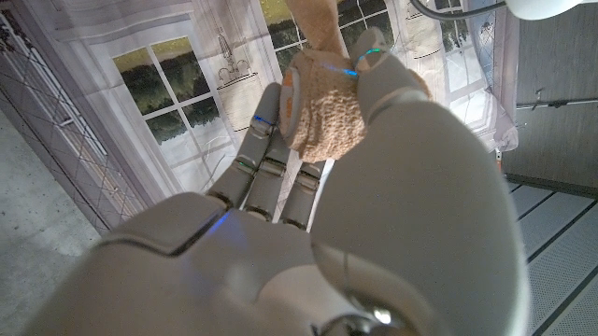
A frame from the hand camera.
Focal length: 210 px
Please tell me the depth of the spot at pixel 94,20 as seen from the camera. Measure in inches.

17.0 inches from the camera.

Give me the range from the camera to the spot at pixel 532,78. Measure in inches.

Maybe 60.6 inches.

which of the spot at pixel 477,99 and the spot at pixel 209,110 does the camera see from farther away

The spot at pixel 477,99, it's more distant.

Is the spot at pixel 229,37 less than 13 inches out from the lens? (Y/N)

N

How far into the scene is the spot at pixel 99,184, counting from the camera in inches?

I'd say 19.1 inches.

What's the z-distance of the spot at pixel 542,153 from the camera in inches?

The depth is 65.7 inches.

